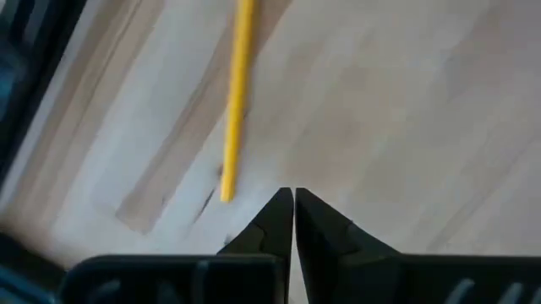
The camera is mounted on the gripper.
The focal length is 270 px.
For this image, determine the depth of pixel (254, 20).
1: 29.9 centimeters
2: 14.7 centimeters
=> 2
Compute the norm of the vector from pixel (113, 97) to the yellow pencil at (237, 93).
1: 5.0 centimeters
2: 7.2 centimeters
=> 2
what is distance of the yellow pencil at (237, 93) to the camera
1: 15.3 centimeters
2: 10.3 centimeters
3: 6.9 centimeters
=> 1
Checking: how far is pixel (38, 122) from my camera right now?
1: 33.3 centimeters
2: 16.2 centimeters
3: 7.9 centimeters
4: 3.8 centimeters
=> 2
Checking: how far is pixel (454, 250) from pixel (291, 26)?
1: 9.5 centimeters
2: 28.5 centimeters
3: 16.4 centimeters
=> 3
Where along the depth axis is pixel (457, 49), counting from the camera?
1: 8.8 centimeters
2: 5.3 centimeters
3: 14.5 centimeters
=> 3
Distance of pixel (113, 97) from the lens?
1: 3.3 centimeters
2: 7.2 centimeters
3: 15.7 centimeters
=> 3
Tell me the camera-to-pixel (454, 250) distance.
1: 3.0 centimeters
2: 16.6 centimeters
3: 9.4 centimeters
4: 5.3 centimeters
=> 2
